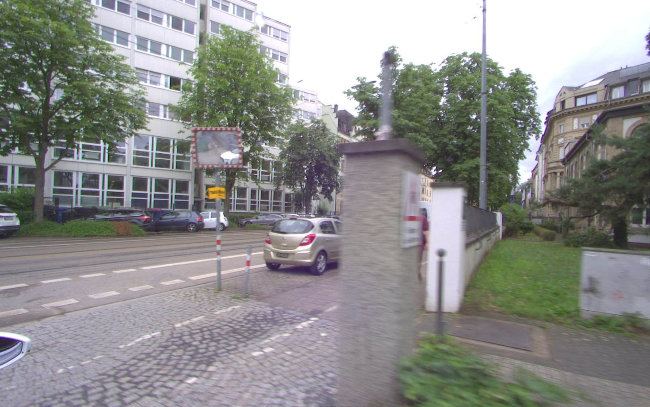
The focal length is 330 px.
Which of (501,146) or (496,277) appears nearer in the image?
(496,277)

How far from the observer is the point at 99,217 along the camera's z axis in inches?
763

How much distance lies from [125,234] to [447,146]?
27220 millimetres

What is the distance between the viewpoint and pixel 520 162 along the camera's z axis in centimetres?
3118

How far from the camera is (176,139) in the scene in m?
32.1

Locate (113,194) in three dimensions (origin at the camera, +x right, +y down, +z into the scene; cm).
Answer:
(-1876, -126, 2937)

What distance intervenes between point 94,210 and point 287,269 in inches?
806

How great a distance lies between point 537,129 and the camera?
96.6 feet

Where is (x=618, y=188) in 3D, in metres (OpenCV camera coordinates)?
(12.80, -0.88, 14.52)

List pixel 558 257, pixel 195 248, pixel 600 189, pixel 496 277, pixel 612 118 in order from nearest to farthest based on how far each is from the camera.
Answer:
pixel 496 277, pixel 558 257, pixel 195 248, pixel 600 189, pixel 612 118

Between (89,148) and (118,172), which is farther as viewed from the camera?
(89,148)

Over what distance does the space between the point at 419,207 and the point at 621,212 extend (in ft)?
55.2

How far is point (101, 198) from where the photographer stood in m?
28.8

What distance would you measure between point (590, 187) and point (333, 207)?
43701 mm

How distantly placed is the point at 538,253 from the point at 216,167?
1215 cm

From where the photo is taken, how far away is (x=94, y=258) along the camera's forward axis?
992 centimetres

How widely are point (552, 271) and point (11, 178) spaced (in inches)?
1511

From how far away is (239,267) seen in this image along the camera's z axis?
964 centimetres

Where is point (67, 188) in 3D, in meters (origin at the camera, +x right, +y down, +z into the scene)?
(-21.40, -1.68, 27.56)

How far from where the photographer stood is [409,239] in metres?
2.33

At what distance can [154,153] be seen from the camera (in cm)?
3504

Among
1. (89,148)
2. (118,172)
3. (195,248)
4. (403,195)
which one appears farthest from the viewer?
(89,148)

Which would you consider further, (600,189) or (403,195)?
(600,189)
